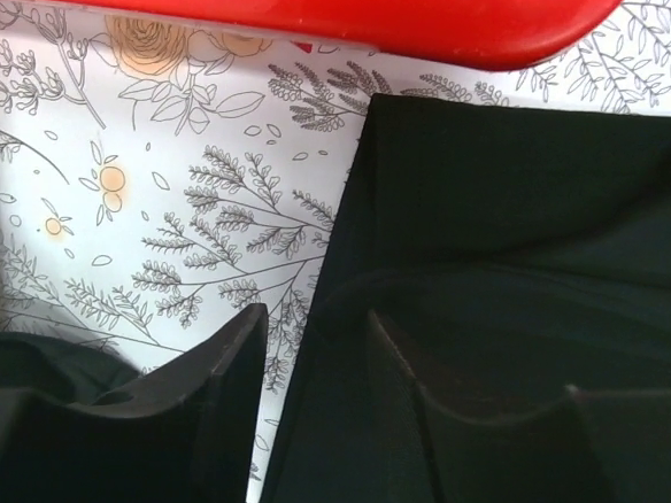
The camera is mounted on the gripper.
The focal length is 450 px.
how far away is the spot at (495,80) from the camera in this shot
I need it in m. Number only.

0.152

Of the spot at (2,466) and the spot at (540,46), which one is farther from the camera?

spot at (540,46)

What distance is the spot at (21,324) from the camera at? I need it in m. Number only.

0.223

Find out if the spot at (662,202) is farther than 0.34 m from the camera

no

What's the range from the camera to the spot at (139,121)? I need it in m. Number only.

0.184

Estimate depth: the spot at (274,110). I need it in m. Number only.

0.170

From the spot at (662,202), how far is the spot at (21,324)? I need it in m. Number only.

0.282

